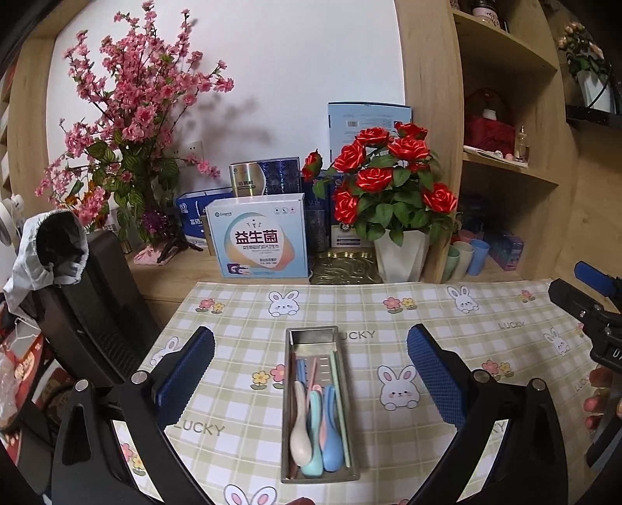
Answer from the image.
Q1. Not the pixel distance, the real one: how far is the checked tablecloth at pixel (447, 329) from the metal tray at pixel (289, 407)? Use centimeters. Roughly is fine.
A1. approximately 37 cm

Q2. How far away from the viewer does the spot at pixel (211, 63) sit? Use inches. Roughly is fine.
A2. approximately 25 in

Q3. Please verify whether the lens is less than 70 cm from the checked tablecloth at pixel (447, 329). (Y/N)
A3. Y

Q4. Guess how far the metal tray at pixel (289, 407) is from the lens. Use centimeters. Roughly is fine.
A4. approximately 30 cm

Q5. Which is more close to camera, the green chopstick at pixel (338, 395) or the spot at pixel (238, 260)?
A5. the green chopstick at pixel (338, 395)

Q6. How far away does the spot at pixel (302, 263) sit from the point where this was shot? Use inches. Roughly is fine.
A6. approximately 27 in

